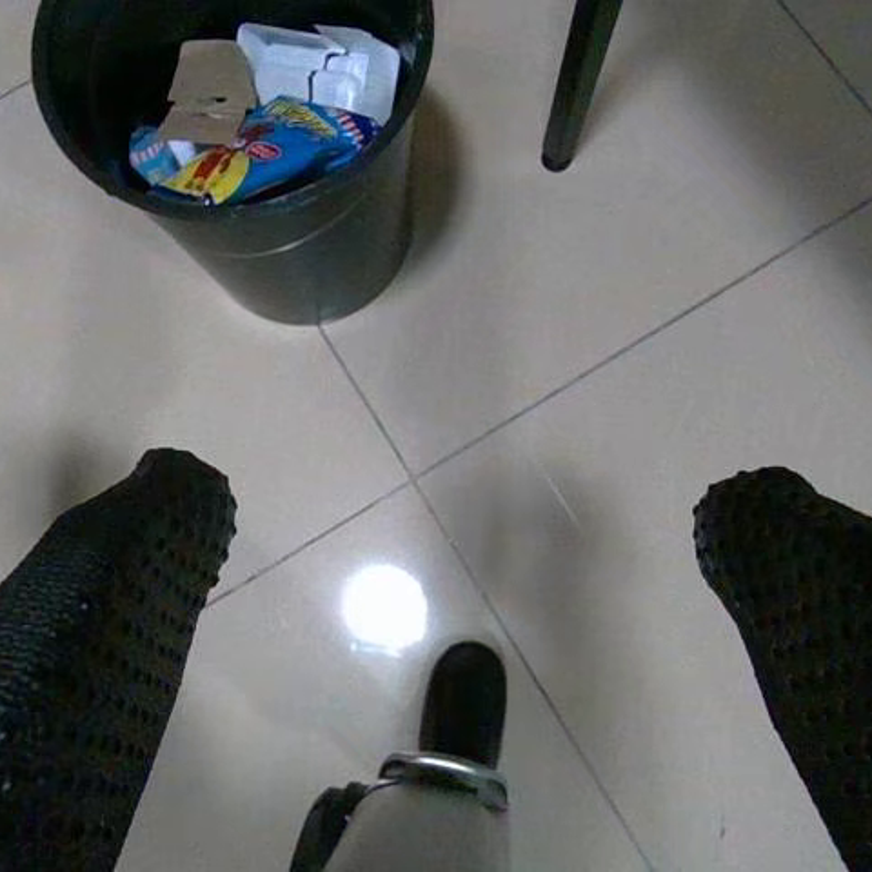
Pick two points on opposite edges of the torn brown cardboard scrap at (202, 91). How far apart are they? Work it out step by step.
Physical span ~ 6.2 cm
Opposite edges: (172, 88), (255, 97)
Apparent span = sqrt((255 - 172)**2 + (97 - 88)**2) = 83 px
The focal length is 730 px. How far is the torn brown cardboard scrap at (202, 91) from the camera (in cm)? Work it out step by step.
Depth = focal length * physical span / apparent span = 730 * 6.2 / 83 = 54.5 cm
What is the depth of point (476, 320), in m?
0.687
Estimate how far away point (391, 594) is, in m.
0.650
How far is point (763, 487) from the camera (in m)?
0.091
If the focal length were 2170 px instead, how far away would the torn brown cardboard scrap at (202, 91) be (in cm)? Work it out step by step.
Depth = focal length * physical span / apparent span = 2170 * 6.2 / 83 = 162.1 cm
